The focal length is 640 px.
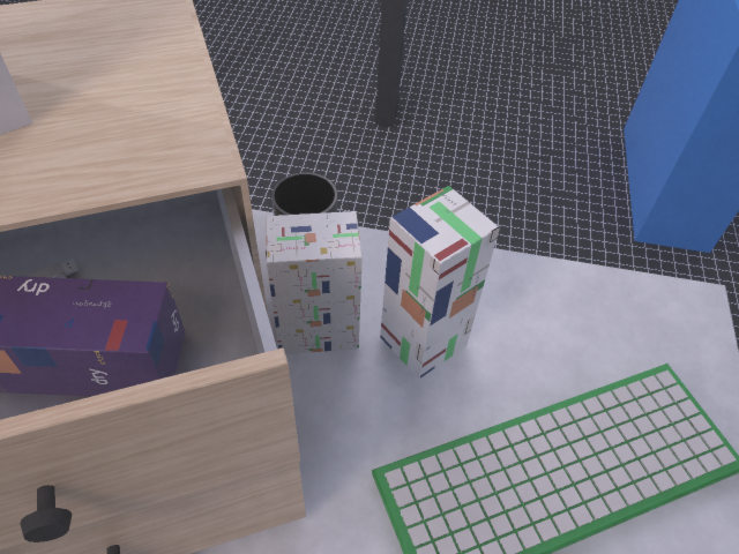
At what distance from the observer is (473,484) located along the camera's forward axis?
62.5 centimetres

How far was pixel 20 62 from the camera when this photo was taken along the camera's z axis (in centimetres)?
53.9

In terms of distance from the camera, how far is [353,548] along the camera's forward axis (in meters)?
0.600

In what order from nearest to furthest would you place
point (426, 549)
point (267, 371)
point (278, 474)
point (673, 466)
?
point (267, 371), point (278, 474), point (426, 549), point (673, 466)

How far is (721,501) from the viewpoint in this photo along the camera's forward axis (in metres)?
0.640

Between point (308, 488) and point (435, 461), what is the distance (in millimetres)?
128

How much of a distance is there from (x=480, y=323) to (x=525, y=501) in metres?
0.219

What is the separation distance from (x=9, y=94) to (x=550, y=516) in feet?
1.906

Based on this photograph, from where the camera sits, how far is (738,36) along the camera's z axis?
4.680 ft

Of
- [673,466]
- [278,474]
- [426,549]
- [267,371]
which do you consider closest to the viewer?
[267,371]

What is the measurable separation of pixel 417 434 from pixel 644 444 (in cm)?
23.2

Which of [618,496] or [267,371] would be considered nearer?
[267,371]

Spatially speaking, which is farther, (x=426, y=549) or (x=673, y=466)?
(x=673, y=466)

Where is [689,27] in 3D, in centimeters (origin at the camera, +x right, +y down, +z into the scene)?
(87.3, -68.1, 175.1)

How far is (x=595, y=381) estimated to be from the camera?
72.1 cm

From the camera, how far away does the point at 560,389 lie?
713 millimetres

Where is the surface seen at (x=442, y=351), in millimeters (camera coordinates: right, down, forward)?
(80, 82, 704)

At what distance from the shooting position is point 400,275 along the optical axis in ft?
2.068

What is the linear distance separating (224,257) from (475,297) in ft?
0.834

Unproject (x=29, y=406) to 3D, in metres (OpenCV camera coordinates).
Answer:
(-0.267, 0.102, 0.505)

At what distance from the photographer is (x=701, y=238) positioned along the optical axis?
1.863 m

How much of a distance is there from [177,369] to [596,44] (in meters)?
2.541
